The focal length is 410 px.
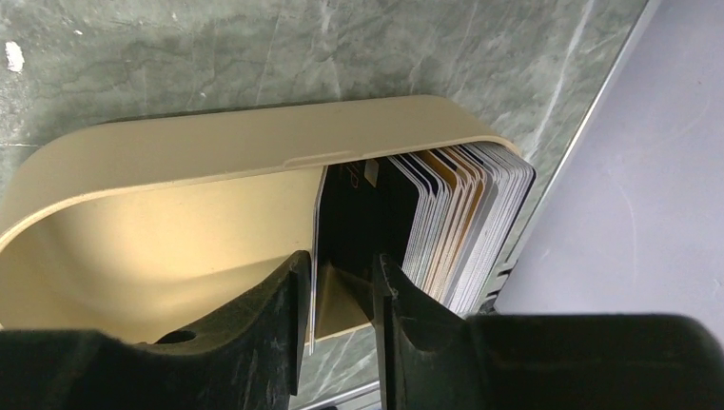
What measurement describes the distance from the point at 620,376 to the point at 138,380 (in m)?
0.044

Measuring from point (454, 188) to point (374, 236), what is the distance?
41 millimetres

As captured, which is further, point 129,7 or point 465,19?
point 465,19

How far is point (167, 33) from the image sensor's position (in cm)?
12.4

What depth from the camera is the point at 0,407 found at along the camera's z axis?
3.0cm

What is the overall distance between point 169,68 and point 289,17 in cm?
4.2

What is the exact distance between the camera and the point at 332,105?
0.158 m

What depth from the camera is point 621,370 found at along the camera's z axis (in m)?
0.032

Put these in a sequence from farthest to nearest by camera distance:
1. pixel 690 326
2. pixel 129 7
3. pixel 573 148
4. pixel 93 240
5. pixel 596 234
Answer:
pixel 596 234 → pixel 573 148 → pixel 93 240 → pixel 129 7 → pixel 690 326

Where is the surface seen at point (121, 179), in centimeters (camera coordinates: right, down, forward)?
(-6.3, -0.7, 10.6)

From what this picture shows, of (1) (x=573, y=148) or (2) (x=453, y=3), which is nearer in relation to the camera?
(2) (x=453, y=3)

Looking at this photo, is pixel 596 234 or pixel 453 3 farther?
pixel 596 234

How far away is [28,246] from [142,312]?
61mm

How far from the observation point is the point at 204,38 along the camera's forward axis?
12.9 cm

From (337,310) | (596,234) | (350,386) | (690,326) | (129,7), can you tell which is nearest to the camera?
(690,326)

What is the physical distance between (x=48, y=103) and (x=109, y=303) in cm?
8.8

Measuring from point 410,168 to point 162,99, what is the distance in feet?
0.281

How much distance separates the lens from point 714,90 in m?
0.238

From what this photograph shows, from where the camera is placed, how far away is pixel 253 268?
0.196 metres

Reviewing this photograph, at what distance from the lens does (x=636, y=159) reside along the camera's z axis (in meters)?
0.282

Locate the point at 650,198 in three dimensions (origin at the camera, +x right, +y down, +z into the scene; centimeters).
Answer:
(19.5, -0.4, 27.9)

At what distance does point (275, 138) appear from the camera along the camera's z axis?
0.428ft

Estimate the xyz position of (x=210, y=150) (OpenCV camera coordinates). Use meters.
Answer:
(-0.045, -0.016, 0.121)
